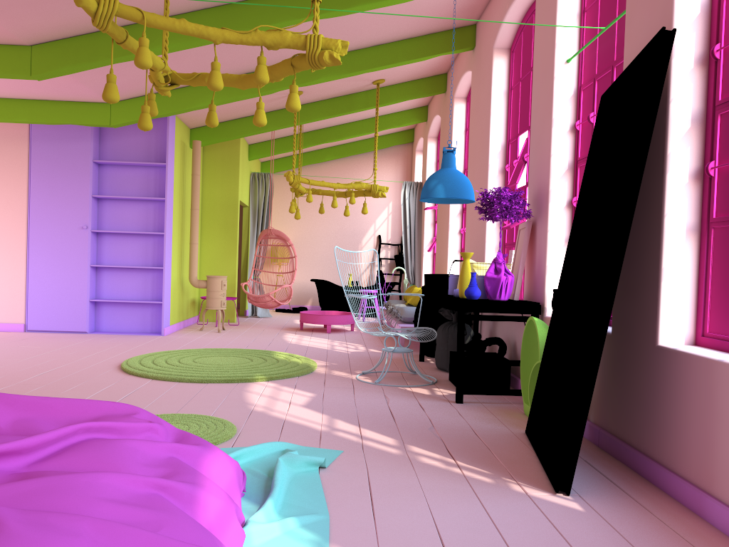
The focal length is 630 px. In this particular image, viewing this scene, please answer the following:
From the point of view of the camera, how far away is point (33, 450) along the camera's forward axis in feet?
6.86

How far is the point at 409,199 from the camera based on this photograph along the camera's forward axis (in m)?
12.4

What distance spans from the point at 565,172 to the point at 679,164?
1793 millimetres

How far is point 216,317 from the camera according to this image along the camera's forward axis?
32.9 ft

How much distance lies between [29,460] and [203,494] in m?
0.58

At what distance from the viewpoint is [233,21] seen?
5768 millimetres

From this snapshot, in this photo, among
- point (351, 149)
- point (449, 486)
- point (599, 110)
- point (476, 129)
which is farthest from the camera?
point (351, 149)

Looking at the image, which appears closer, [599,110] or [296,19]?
[599,110]

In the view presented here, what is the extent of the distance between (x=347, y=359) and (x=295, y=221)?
294 inches

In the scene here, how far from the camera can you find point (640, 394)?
3.42 meters

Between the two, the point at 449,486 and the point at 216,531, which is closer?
the point at 216,531

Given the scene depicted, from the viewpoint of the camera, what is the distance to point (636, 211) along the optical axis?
11.6 feet

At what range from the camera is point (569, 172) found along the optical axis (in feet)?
16.4

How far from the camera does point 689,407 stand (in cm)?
295

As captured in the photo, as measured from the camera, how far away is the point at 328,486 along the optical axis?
9.93ft

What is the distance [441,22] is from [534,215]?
11.2ft

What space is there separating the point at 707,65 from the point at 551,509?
7.71 ft

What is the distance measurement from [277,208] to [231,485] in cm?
1179

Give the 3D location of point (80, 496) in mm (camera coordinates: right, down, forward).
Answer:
(-810, 613, 1799)

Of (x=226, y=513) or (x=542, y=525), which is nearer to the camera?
(x=226, y=513)

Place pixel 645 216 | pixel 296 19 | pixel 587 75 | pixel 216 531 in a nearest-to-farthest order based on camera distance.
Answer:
pixel 216 531
pixel 645 216
pixel 587 75
pixel 296 19

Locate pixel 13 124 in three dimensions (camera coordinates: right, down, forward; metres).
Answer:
(-4.69, -2.09, 8.44)

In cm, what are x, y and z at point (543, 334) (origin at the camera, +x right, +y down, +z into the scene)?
(126, 38, 444)
